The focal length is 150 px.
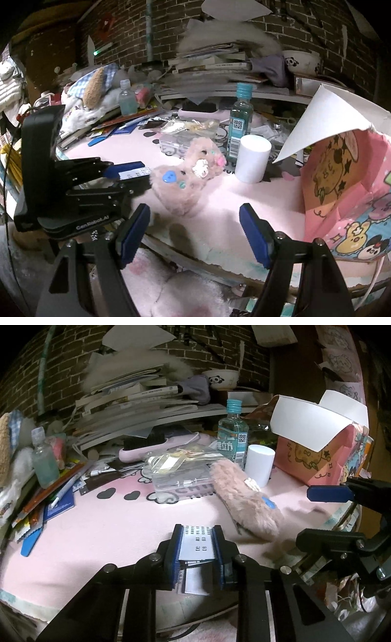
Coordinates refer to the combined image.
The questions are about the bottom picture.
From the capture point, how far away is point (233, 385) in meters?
0.340

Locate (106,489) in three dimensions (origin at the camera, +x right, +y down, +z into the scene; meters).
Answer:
(-0.127, -0.003, 0.190)

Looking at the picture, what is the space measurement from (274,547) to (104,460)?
12.74 inches

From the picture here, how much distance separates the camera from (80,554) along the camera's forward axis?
101 millimetres

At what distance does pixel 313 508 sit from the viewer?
15.9 cm

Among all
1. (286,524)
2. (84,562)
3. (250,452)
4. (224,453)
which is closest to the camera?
(84,562)

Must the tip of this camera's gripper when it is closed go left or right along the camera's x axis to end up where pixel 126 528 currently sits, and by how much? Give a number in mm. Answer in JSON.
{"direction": "left", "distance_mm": 67}

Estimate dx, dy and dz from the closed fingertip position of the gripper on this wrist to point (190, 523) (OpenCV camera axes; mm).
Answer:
(-5, -4, 15)

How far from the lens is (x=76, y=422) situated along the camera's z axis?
263 millimetres

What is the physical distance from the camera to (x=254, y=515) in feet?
0.335

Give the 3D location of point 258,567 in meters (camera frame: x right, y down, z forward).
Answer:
(0.035, 0.043, 0.071)

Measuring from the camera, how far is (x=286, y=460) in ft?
0.774

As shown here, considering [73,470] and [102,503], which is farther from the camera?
[73,470]

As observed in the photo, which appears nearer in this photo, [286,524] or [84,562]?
[84,562]

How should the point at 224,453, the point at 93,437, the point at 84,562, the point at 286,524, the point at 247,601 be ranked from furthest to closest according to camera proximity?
the point at 93,437 > the point at 224,453 > the point at 286,524 > the point at 84,562 > the point at 247,601

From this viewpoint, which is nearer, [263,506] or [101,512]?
[263,506]

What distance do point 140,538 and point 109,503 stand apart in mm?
75

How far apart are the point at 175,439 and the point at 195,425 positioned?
5.40 inches

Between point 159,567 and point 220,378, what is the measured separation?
1.424 ft

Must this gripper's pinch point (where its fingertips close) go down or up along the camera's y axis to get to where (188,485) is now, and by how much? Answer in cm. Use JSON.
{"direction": "up", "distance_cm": 4.2}

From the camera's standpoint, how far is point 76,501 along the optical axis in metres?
0.163

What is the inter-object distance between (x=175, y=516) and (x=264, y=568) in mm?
103

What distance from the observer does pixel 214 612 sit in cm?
7.6

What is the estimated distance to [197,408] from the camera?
29.9 centimetres

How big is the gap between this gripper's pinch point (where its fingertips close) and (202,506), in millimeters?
42

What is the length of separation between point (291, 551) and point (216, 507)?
0.306 feet

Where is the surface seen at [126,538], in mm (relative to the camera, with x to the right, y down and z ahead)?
(-64, 44, 125)
